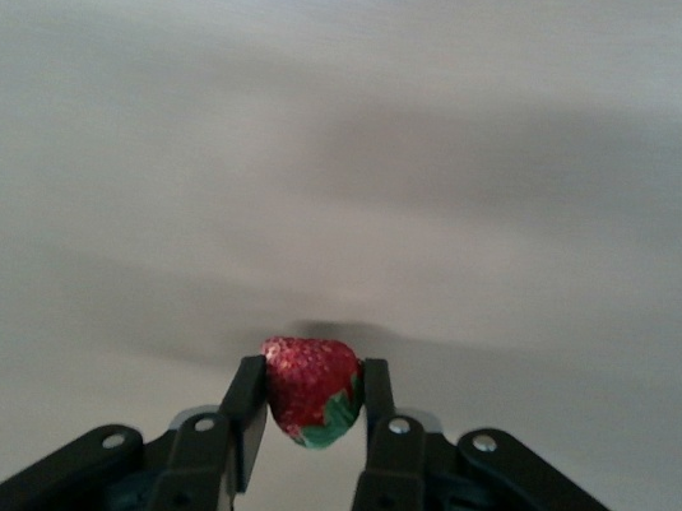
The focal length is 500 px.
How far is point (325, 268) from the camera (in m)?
0.171
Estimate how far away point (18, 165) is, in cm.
17.1
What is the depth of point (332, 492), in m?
0.199
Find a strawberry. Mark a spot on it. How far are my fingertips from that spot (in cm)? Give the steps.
Where the fingertips would meet: pixel (317, 387), depth ≈ 16.4 cm
Strawberry: pixel (314, 372), depth ≈ 13.9 cm
Ahead = object depth - fingertip depth = 13.9 - 16.4 = -2.5 cm
Right of the fingertips ≈ 0.1 cm
Down from the fingertips ≈ -1.3 cm
Distance = √(ahead² + right² + down²) = √((-2.5)² + 0.1² + (-1.3)²) = 2.8 cm
